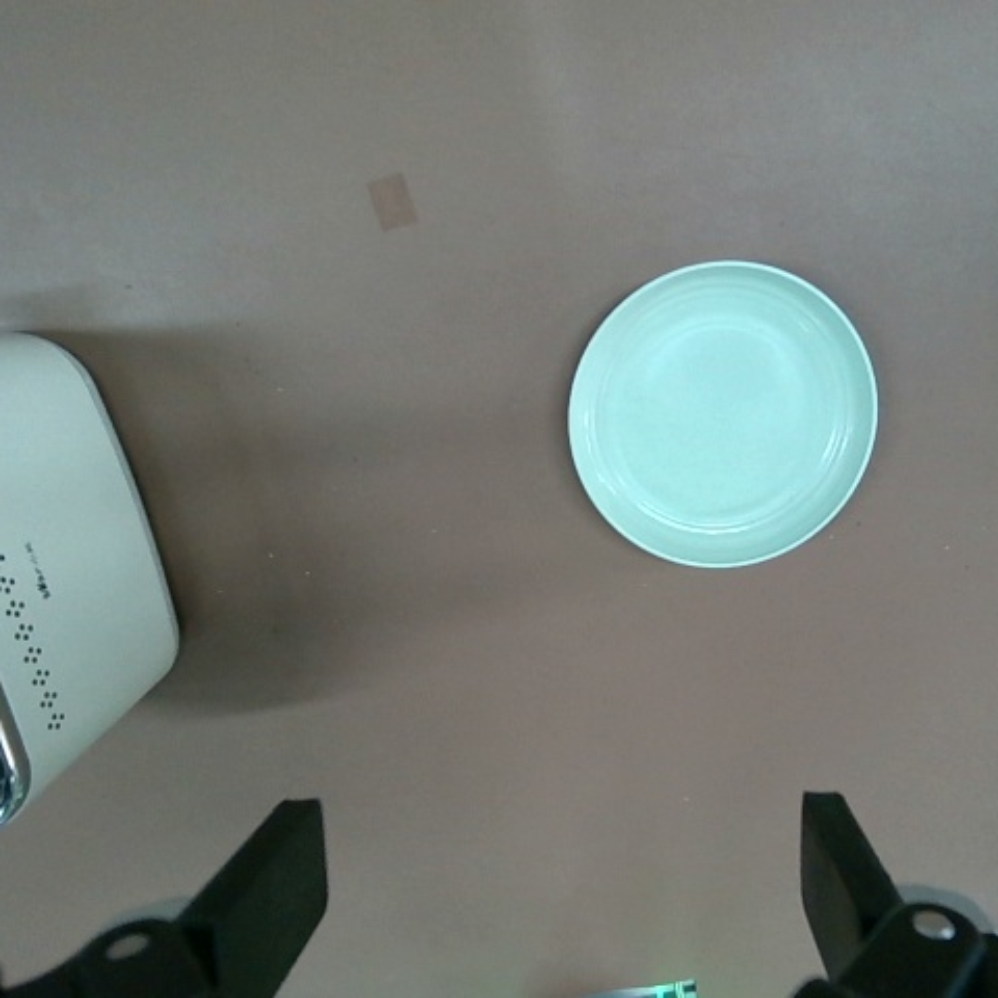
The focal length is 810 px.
How far forward of the tool tip is the mint-green plate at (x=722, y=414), along the tool axis? Measure in m.
0.378
How far forward of the tool tip is the toaster, along the tool axis? Measure in m.
0.273
Based on this wrist cam shot, is the toaster left of where the TCP is now?
yes
Operator question: how far should I jog the arm left/right and up/down to center on the mint-green plate? Measure in m.
right by 0.077 / up by 0.091
